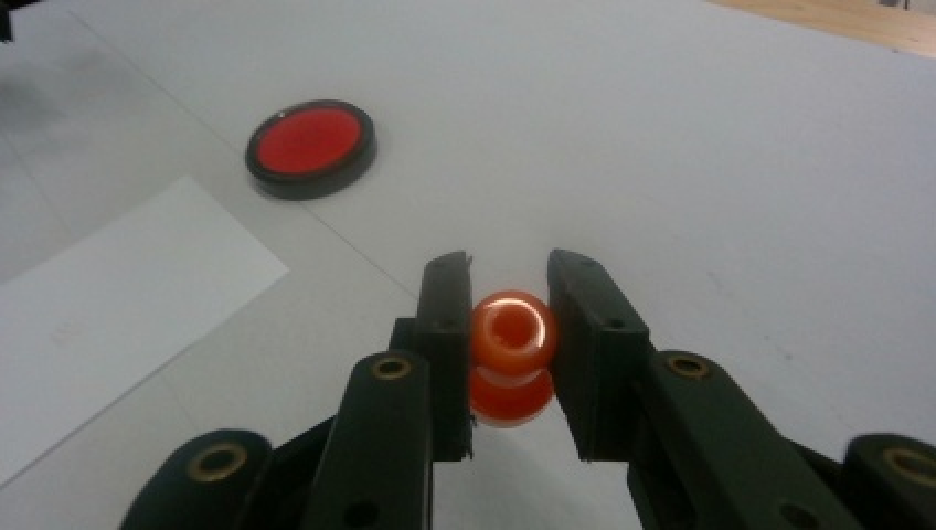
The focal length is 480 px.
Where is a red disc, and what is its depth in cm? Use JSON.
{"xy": [314, 138], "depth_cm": 25.3}
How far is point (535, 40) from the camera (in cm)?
31.6
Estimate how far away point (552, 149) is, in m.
0.247
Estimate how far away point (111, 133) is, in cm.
29.8
